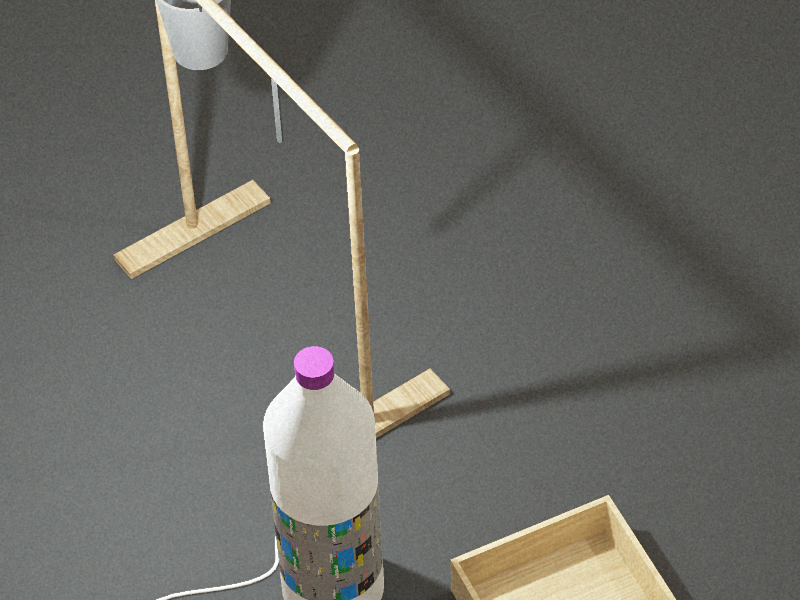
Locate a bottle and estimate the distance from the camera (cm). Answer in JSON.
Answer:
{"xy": [324, 485], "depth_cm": 193.9}

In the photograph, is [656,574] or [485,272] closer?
[656,574]

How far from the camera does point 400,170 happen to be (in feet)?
7.989

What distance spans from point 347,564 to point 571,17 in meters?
0.772

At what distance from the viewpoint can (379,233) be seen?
2.383m

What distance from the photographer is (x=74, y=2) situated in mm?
2600

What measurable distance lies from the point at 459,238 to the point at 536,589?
406 millimetres

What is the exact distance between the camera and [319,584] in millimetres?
2048

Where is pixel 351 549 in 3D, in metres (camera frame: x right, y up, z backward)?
(-0.040, -0.203, -2.017)

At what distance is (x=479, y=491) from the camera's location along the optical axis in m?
2.187

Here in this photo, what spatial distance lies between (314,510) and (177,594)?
21.8 centimetres

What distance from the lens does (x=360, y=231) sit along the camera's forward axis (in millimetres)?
2022

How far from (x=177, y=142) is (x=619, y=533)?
549 mm

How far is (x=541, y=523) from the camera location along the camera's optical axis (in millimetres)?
2107

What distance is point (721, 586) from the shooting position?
2.117 metres

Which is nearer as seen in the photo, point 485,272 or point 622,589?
point 622,589

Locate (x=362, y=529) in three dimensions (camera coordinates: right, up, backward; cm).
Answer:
(-3.0, -18.6, -200.7)

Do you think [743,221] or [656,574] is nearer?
[656,574]
